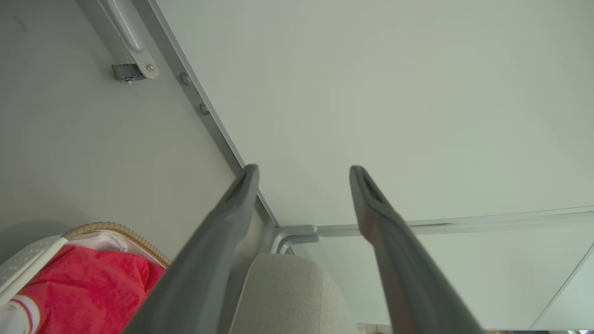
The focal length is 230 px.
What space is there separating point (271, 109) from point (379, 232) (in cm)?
57.9

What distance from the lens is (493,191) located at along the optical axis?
2.144 ft

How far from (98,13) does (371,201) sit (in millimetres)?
665

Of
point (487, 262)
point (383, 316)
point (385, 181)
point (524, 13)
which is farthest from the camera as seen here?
point (383, 316)

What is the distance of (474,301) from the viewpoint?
1.03m

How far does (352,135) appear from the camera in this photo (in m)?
0.63

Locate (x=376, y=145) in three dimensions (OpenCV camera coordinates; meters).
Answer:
(0.223, -0.038, 0.635)

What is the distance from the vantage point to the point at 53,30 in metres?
0.37

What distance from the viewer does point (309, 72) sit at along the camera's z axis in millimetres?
543

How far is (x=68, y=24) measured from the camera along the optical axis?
15.64 inches

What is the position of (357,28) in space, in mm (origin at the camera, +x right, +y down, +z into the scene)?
(125, -274, 468)

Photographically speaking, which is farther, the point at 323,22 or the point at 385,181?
the point at 385,181

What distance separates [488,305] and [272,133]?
1.34 meters

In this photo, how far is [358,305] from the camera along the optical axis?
1314mm

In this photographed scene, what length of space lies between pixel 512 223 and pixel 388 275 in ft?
3.09

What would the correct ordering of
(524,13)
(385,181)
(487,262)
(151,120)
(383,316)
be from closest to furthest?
1. (524,13)
2. (151,120)
3. (385,181)
4. (487,262)
5. (383,316)

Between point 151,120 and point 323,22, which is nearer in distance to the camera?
point 323,22

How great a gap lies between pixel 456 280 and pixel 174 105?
49.51 inches

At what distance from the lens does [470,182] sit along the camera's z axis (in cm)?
64.9

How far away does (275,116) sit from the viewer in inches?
25.05

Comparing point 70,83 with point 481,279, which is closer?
point 70,83

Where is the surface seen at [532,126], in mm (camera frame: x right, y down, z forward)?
(559, -77, 510)

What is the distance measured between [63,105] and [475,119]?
861 millimetres
